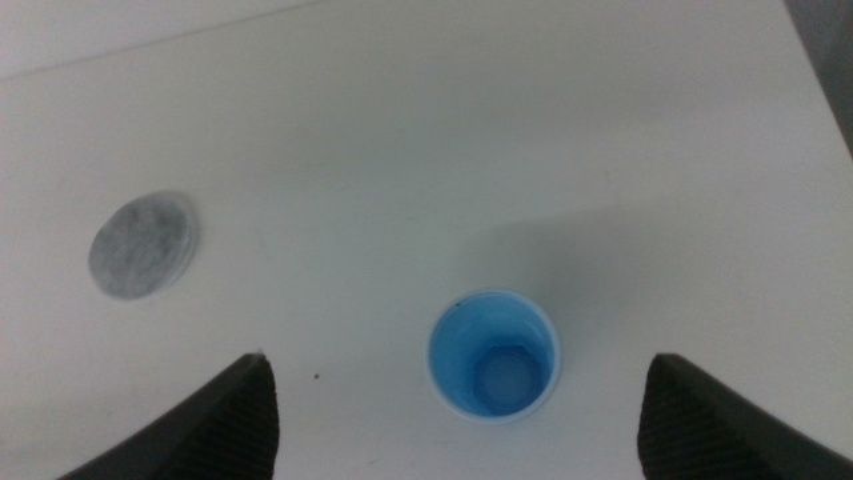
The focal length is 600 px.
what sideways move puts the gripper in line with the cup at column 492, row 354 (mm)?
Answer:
Right 35 millimetres.
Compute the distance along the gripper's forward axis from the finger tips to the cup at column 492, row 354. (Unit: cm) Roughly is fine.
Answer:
23 centimetres.
